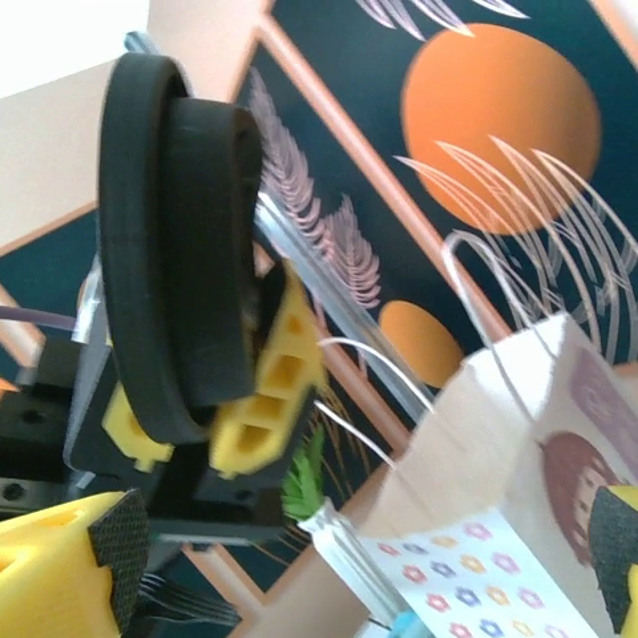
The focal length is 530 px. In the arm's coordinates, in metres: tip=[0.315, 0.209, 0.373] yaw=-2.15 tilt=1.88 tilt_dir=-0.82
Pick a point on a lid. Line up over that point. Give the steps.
Lid: at (177, 253)
Where the gripper would land: (367, 518)
Gap right in the picture: about 0.001 m
Gap up in the picture: about 0.006 m
Picture right, in the arm's axes = (cos(yaw), sin(yaw)) = (cos(-2.15), sin(-2.15)) = (-0.547, -0.837)
Picture up, in the arm's axes = (-sin(yaw), cos(yaw)) = (0.837, -0.547)
Move = gap right * picture right + gap up * picture up = 0.001 * (-0.547, -0.837) + 0.006 * (0.837, -0.547) = (0.004, -0.004) m
Target = tip + move = (0.315, 0.209) + (0.004, -0.004) = (0.319, 0.205) m
Length of the move = sqrt(0.004^2 + (-0.004)^2) = 0.006 m
Lined up already (within 0.02 m)? 0.006 < 0.02, so yes
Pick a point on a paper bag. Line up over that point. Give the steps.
Paper bag: at (556, 492)
Where the gripper would land: (367, 518)
Gap right in the picture: about 0.038 m
Gap up in the picture: about 0.181 m
Picture right, in the arm's axes = (cos(yaw), sin(yaw)) = (cos(-2.15), sin(-2.15)) = (-0.547, -0.837)
Picture up, in the arm's axes = (-sin(yaw), cos(yaw)) = (0.837, -0.547)
Move = gap right * picture right + gap up * picture up = 0.038 * (-0.547, -0.837) + 0.181 * (0.837, -0.547) = (0.131, -0.131) m
Target = tip + move = (0.315, 0.209) + (0.131, -0.131) = (0.446, 0.078) m
Length of the move = sqrt(0.131^2 + (-0.131)^2) = 0.185 m
Lined up already (within 0.02 m)? 0.185 >= 0.02, so no
